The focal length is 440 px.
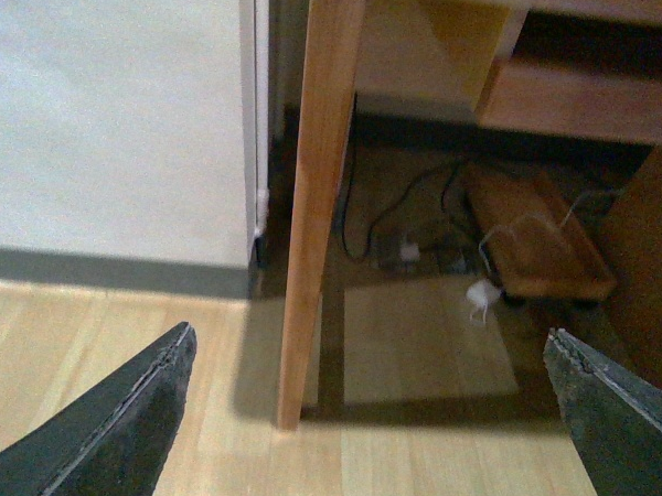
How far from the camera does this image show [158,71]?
0.617 metres

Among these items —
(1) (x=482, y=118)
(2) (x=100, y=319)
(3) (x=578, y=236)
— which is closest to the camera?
(1) (x=482, y=118)

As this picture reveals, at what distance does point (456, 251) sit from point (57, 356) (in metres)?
0.930

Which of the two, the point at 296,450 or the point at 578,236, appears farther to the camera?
the point at 578,236

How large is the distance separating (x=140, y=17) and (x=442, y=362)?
79.3 centimetres

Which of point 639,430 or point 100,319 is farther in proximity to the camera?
point 100,319

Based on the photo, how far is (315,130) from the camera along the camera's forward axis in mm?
356

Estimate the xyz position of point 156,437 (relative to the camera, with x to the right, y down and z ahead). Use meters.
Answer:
(-0.033, 0.036, 0.083)

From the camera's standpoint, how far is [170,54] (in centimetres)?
60.2

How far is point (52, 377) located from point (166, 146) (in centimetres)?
47.7

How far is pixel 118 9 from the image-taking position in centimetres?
56.0

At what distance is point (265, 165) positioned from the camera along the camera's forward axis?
2.780 ft

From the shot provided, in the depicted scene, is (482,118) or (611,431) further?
(482,118)

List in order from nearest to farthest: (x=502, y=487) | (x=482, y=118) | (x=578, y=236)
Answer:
(x=482, y=118) < (x=502, y=487) < (x=578, y=236)

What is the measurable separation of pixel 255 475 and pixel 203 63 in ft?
2.088

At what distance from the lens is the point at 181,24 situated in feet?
1.888

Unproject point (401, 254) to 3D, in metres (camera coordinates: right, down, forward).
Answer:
(0.175, 0.015, 1.102)

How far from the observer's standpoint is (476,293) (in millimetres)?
1033

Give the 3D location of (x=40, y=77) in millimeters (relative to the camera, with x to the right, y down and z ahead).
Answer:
(-413, -242, 620)

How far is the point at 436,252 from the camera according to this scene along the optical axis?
45.13 inches

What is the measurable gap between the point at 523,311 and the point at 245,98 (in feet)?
2.566

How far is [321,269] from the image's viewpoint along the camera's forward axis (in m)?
0.477
